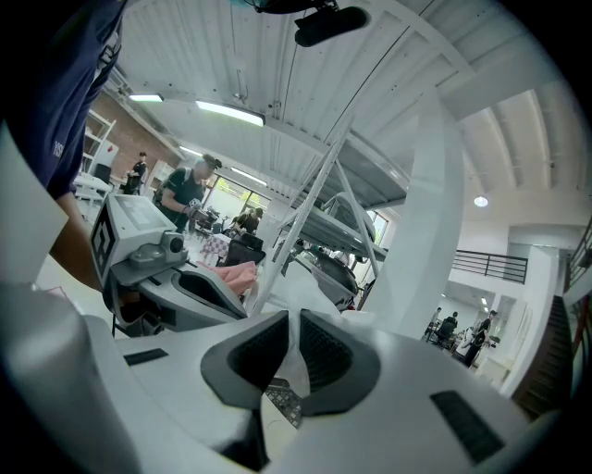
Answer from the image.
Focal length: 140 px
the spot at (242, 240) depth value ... 1.75 m
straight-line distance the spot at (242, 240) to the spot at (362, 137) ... 1.64 m
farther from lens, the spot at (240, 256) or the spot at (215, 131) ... the spot at (215, 131)
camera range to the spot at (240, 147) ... 2.91 m
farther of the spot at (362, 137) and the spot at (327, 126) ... the spot at (327, 126)
